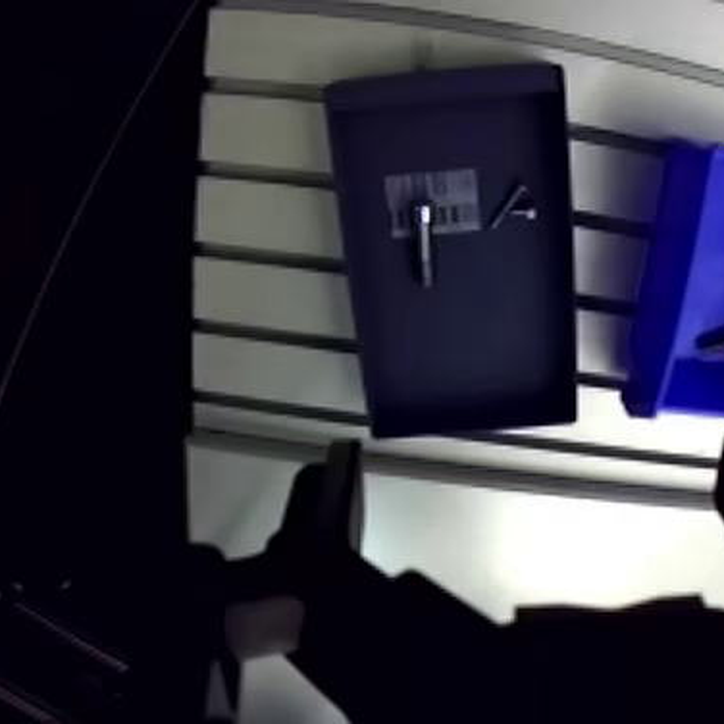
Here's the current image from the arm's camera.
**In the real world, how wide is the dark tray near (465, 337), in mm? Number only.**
126

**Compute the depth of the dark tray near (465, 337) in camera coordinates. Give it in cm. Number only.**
44.3

